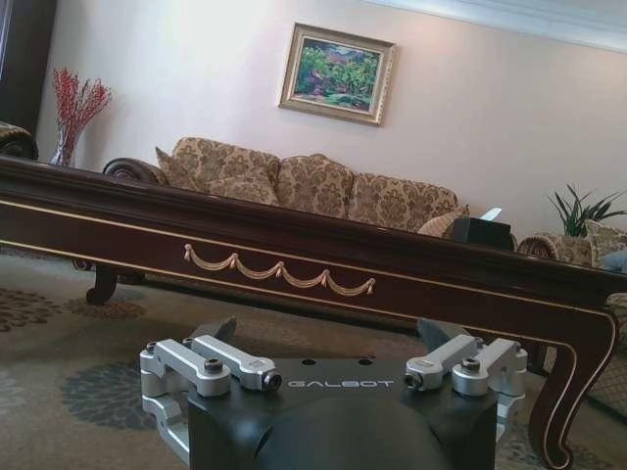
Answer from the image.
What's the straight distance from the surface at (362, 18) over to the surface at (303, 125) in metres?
0.96 meters

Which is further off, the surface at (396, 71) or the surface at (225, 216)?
the surface at (396, 71)

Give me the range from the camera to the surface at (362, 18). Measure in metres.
2.97 meters

